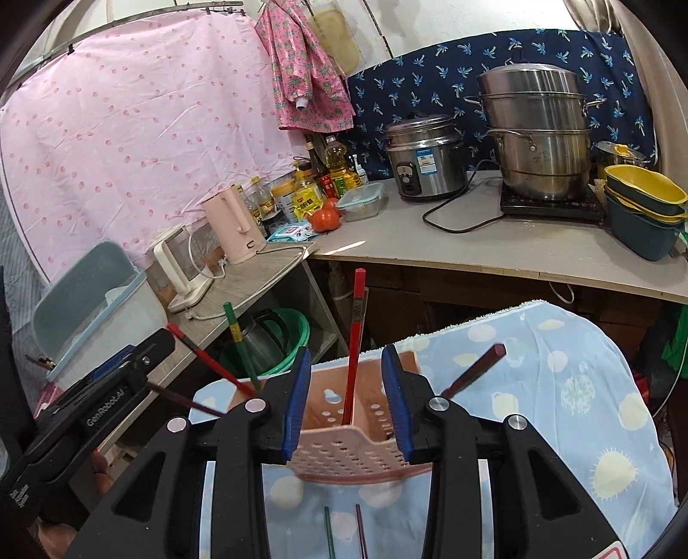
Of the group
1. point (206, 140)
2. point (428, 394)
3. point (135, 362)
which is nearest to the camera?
point (428, 394)

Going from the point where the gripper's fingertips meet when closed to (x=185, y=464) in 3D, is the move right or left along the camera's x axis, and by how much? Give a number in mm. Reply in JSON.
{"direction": "left", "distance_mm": 45}

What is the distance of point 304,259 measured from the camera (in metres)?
0.777

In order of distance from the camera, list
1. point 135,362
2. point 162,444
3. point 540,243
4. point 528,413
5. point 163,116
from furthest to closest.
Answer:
point 163,116
point 540,243
point 528,413
point 135,362
point 162,444

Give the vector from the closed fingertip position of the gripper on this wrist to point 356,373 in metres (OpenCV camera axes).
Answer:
(0.008, 0.037, 0.098)

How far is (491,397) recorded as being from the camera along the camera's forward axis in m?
0.268

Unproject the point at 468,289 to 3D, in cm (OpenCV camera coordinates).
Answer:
(29.9, 0.0, 60.4)

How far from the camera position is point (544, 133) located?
361 millimetres

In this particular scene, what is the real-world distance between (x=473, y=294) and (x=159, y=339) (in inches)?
25.11

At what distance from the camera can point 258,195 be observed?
97.7 centimetres

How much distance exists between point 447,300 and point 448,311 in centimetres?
17.8

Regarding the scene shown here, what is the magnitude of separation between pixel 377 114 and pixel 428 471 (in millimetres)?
1161

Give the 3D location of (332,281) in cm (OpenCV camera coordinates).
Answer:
(-4.8, -2.6, 92.8)

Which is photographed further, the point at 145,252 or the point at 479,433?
the point at 145,252

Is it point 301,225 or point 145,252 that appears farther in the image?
point 301,225

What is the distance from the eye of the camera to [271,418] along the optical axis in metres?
0.075

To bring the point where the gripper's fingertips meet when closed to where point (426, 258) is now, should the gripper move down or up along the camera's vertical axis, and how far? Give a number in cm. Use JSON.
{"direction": "up", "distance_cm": 10.1}

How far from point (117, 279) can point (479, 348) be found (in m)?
0.897

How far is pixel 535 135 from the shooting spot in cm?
37.5

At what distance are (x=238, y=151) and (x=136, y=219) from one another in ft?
1.562

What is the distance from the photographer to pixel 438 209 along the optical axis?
71.3 centimetres

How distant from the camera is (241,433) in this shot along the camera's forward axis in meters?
0.063

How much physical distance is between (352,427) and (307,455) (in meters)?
0.081

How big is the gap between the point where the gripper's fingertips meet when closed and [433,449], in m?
0.071

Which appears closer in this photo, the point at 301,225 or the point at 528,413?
the point at 528,413

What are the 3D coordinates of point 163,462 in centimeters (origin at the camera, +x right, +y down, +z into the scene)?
(-5.1, 4.9, 5.0)

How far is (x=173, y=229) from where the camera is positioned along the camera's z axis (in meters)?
0.645
